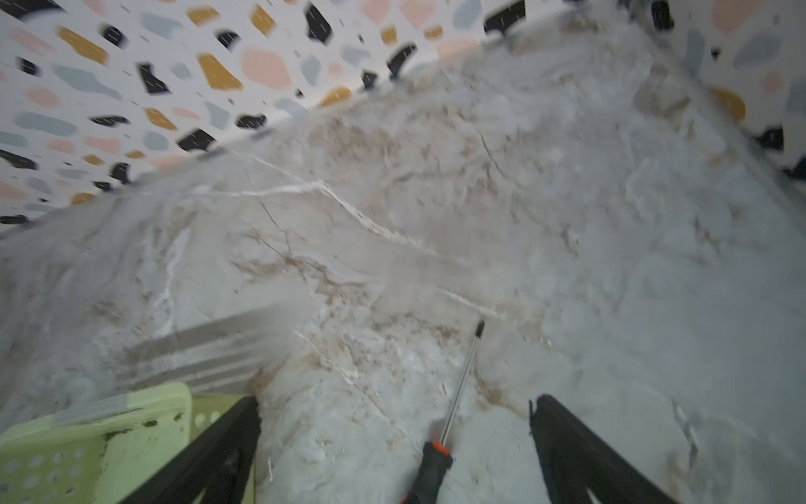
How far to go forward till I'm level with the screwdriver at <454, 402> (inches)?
I'd say 4.0 in.
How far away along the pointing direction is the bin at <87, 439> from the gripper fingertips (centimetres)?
Approx. 12.3 cm.
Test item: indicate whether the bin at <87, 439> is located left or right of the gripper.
I'm going with left.
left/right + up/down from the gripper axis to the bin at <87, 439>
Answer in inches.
Shift 12.8 in left and 8.5 in down.
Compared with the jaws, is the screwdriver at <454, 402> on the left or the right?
Right, I think.
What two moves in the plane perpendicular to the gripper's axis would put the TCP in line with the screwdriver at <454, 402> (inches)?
Go 2.1 in right and 5.3 in down.
